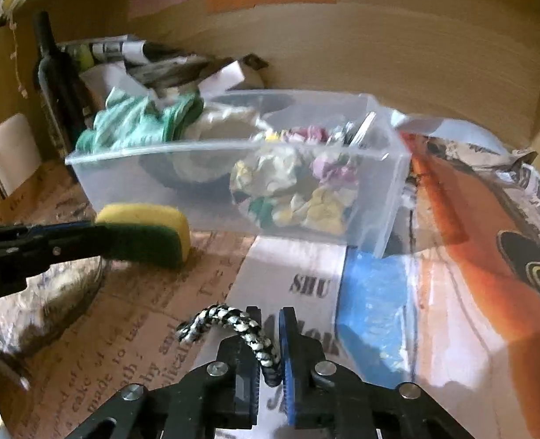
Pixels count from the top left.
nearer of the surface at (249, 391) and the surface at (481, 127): surface at (249, 391)
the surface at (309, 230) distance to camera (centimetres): 18.3
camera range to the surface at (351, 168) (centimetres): 14.5
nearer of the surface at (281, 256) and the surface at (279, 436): surface at (279, 436)
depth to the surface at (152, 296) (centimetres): 15.6
